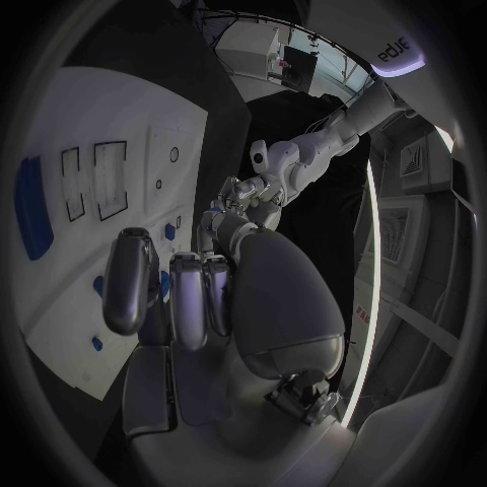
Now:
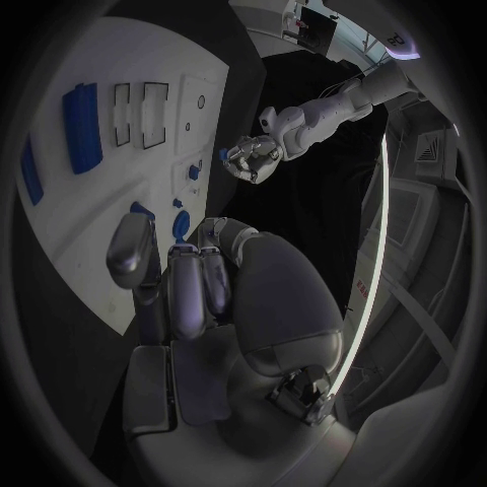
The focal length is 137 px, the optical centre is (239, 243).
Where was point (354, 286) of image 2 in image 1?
[354, 314]
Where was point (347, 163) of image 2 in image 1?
[335, 196]
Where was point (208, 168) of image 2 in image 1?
[189, 224]
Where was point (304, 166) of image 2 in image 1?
[293, 207]
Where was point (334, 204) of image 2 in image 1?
[326, 240]
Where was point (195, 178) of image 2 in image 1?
[171, 237]
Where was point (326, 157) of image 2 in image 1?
[314, 194]
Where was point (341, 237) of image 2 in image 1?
[336, 273]
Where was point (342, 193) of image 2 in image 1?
[333, 227]
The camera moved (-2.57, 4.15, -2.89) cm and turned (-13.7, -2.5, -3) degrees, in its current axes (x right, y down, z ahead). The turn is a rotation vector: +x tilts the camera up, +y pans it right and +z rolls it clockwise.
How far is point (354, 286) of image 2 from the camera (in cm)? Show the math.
Match in image 1: (354, 314)
Lens distortion: too large to triangulate
Depth: about 189.1 cm
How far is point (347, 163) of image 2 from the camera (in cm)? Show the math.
Match in image 1: (335, 196)
Lens distortion: too large to triangulate
Depth: about 80.3 cm
